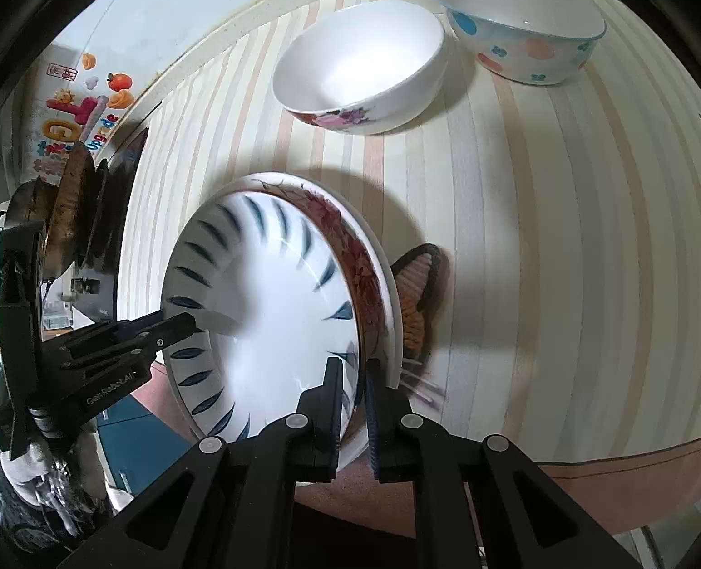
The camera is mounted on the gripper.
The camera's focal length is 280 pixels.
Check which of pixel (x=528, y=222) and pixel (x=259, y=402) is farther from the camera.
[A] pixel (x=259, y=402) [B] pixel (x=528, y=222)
[A]
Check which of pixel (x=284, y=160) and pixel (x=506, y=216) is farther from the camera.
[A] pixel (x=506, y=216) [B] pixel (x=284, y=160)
[B]
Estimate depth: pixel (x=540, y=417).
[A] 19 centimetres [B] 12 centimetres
[B]
